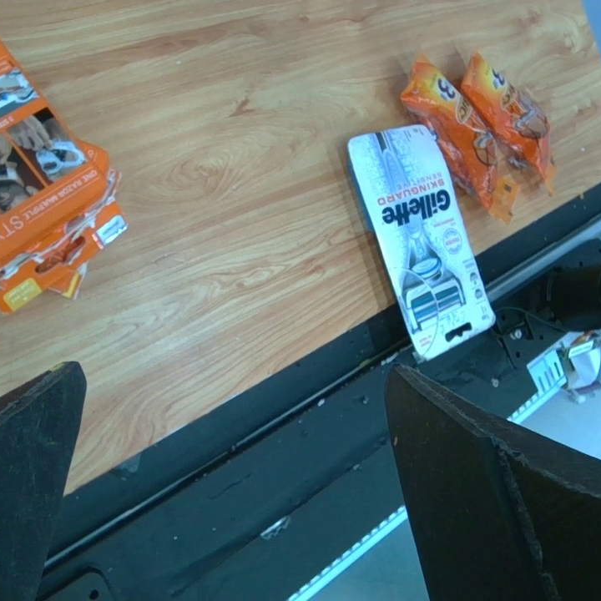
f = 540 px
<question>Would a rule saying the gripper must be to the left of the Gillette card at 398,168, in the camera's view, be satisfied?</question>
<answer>yes</answer>
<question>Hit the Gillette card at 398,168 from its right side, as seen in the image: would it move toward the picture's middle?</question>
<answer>yes</answer>
